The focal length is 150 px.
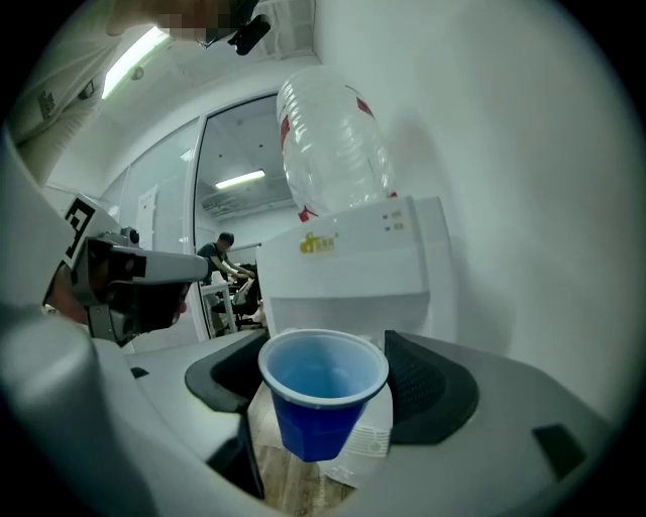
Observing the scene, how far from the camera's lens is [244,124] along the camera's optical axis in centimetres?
228.9

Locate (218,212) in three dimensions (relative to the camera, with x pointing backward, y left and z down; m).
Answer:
(-4.412, 3.521, -1.505)

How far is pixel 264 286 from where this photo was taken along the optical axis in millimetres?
264

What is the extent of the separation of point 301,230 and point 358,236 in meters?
0.08

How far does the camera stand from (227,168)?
3.34m

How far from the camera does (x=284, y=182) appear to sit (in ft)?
13.07

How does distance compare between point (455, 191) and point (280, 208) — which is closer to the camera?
point (455, 191)

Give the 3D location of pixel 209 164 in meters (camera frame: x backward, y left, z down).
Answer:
(-3.049, 2.975, -2.438)

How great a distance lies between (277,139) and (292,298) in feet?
12.66

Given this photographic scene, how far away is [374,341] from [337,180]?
0.959 feet

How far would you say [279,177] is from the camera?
3882 millimetres

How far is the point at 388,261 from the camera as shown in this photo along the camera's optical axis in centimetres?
15.0

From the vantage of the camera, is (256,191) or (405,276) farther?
(256,191)

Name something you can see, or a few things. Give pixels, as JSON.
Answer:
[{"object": "white water dispenser", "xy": [348, 272]}, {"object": "cup", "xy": [320, 392]}]

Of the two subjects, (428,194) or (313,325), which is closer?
(313,325)

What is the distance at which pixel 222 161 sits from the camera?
3078 mm

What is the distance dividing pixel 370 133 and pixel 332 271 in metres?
0.30

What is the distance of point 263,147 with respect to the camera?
297.9cm
